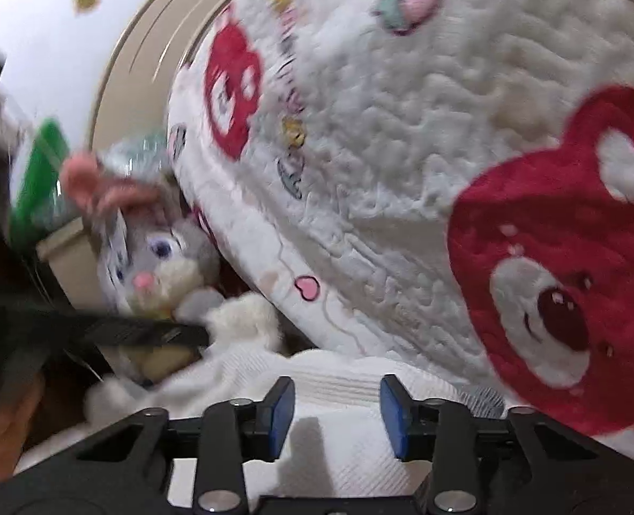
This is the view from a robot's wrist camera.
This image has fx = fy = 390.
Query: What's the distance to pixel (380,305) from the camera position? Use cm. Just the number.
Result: 43.7
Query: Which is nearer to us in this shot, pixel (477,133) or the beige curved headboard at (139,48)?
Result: pixel (477,133)
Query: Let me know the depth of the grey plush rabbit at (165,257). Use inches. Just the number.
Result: 23.8
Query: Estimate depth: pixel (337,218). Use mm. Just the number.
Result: 437
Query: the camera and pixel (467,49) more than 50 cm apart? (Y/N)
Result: N
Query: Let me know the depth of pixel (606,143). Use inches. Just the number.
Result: 6.6
